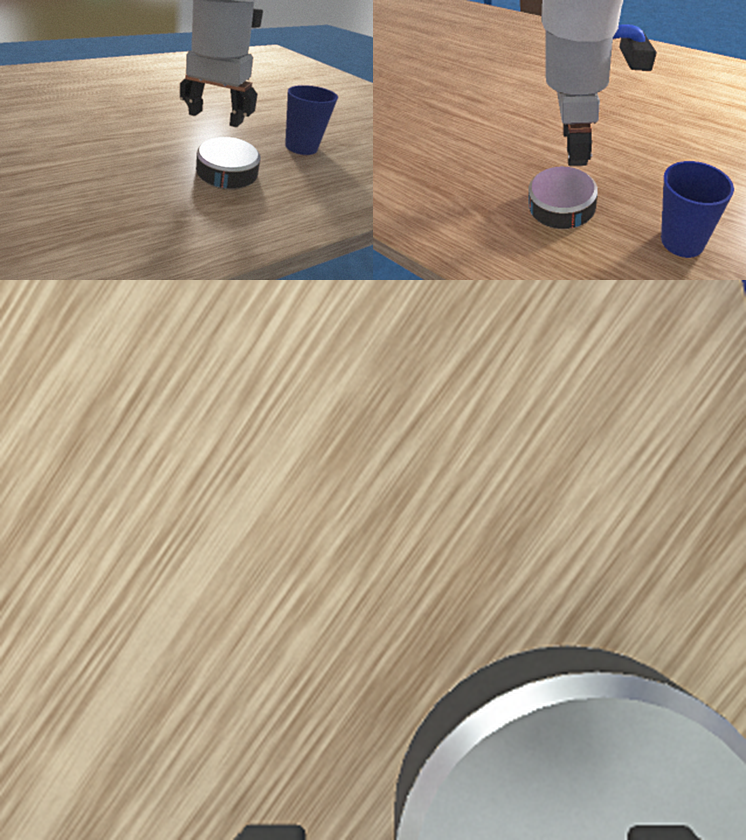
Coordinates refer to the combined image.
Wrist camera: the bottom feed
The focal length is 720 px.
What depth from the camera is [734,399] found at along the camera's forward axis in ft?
0.569

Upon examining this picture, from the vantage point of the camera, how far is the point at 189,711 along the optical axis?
0.185 metres

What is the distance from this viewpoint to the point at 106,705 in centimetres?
18.6

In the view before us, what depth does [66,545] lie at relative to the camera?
182mm

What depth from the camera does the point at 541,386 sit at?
17.5 centimetres

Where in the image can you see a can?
(554, 828)

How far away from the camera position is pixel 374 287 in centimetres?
17.4

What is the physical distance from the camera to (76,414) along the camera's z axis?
179mm

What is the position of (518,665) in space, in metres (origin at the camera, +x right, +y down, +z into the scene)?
(0.034, 0.024, 0.166)

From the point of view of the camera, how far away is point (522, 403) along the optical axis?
175 mm
